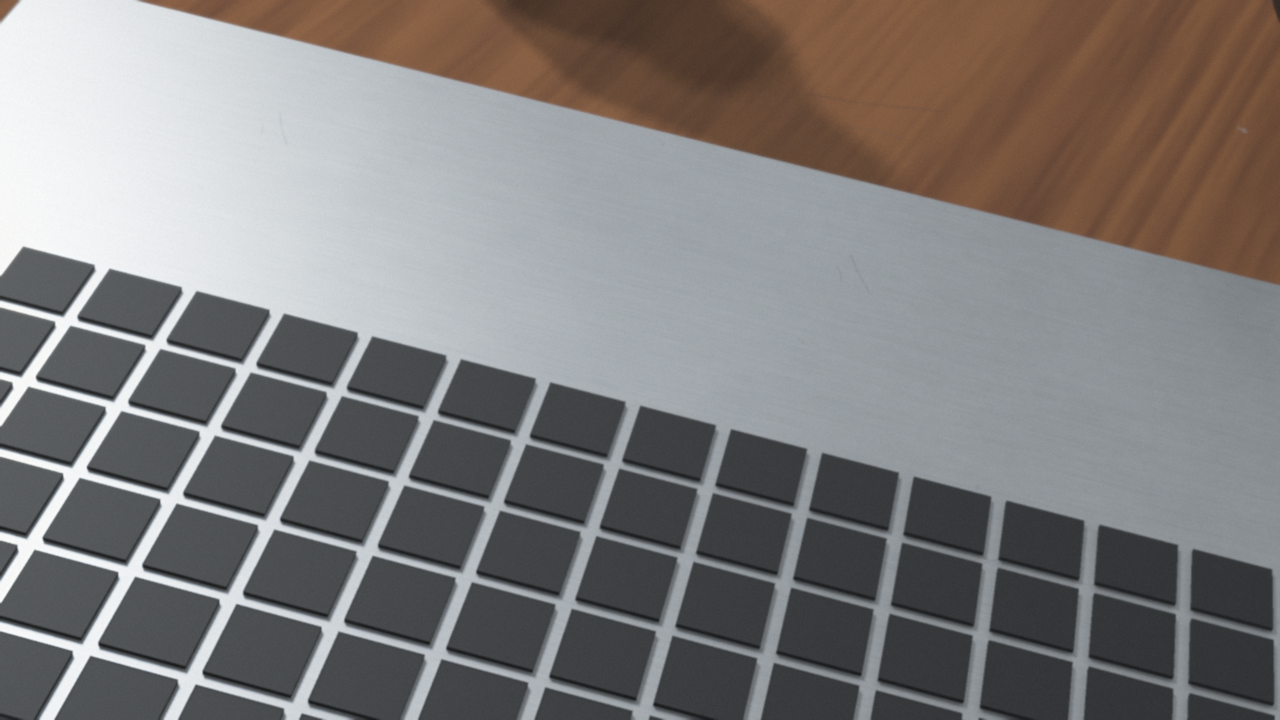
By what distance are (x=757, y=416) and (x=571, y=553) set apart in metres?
0.06

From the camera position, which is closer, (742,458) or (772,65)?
(742,458)

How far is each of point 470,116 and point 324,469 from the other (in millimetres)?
122

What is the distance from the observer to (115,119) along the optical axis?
46.0 centimetres

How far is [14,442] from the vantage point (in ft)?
1.25

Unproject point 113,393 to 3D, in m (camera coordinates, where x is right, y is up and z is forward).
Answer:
(-0.102, -0.007, 0.395)

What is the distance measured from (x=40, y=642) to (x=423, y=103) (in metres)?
0.18

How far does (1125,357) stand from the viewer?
1.468ft

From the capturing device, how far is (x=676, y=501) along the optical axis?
39.5 centimetres

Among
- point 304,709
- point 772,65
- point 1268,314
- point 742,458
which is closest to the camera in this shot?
point 304,709

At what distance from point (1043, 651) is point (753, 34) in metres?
0.22

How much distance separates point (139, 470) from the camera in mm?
381

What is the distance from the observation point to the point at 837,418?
420mm

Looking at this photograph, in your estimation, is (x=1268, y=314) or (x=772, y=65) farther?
(x=772, y=65)

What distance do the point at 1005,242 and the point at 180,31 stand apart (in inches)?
7.98

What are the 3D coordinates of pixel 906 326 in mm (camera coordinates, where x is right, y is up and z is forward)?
(58, 7, 445)

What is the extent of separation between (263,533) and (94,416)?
0.143 feet

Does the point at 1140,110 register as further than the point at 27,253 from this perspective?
Yes

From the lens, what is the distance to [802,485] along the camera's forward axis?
404 millimetres

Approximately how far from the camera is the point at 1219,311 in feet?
1.52

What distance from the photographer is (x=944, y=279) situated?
0.46m

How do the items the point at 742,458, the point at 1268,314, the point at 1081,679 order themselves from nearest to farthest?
the point at 1081,679 → the point at 742,458 → the point at 1268,314

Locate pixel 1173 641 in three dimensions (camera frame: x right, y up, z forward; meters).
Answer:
(0.101, -0.053, 0.386)
